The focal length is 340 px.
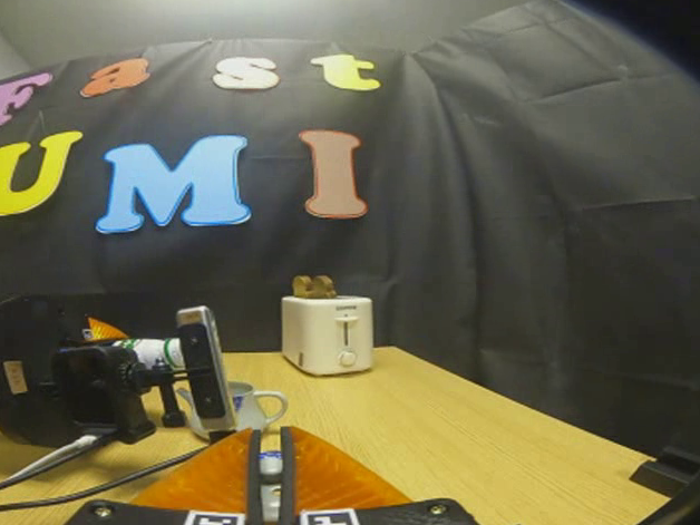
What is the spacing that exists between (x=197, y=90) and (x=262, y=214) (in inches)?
18.92

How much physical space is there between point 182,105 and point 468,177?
790mm

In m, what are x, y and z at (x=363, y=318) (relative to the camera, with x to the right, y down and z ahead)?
(0.026, 0.109, 0.591)

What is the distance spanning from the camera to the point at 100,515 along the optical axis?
0.039m

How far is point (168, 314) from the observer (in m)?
0.676

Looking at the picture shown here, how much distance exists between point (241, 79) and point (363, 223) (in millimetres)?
594

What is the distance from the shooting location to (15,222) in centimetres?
55.7

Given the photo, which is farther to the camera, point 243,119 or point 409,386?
point 243,119

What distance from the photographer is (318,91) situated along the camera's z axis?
0.868 meters

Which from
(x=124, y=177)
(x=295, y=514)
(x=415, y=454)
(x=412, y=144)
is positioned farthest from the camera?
(x=412, y=144)

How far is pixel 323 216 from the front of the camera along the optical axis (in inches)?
32.22

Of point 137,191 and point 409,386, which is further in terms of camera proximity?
point 137,191

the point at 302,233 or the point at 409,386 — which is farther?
the point at 302,233

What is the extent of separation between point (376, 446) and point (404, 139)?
0.882 metres

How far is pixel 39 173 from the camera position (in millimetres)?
597

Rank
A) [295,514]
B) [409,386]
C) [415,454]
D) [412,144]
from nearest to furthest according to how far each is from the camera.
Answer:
[295,514]
[415,454]
[409,386]
[412,144]

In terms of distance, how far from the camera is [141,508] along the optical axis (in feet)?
0.156

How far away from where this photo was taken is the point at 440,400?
438 millimetres

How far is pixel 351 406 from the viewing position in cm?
41.6

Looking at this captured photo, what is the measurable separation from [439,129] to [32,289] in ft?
3.999

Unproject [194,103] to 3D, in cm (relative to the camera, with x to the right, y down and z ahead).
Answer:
(-36.7, -52.4, 75.2)

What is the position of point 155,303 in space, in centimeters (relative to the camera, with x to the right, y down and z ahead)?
(-43.5, 9.7, 66.8)

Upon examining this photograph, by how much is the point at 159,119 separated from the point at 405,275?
789 mm
